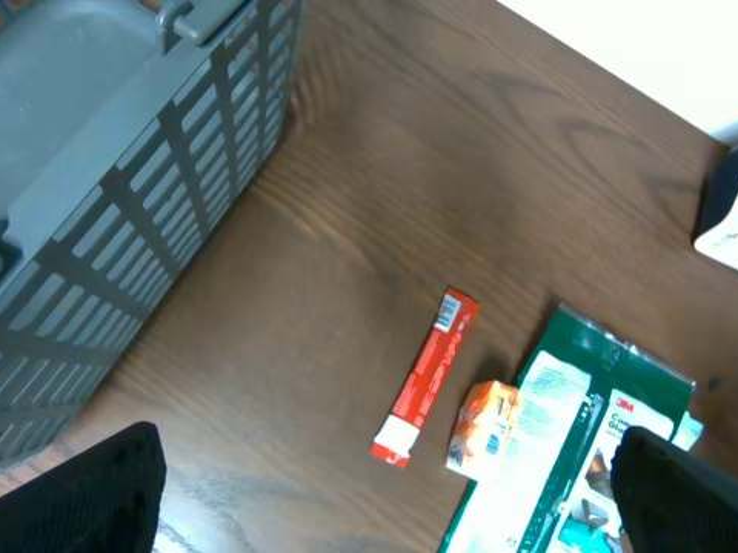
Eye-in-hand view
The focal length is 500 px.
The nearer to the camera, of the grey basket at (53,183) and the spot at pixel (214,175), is the grey basket at (53,183).
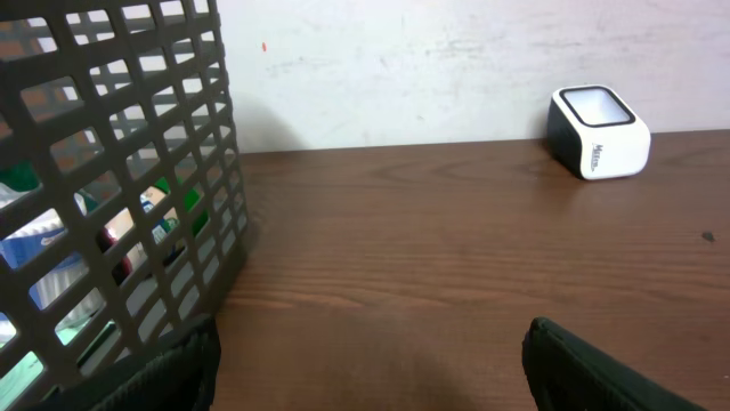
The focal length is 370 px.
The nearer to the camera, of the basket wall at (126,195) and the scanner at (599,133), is the basket wall.
